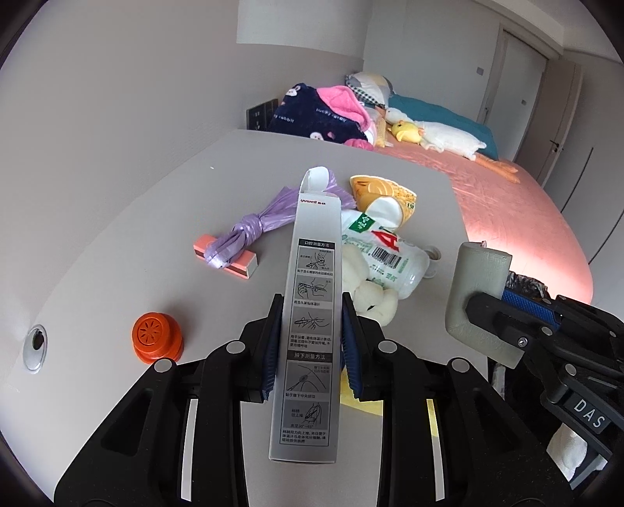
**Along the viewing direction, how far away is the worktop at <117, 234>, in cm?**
24.0 centimeters

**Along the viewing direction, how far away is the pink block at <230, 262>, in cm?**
19.3 centimeters

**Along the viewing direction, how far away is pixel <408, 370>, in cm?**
6.4 centimeters

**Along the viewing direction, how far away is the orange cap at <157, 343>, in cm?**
13.3 centimeters

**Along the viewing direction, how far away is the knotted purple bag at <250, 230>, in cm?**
21.6 centimeters

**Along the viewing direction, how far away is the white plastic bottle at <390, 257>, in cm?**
20.7 centimeters

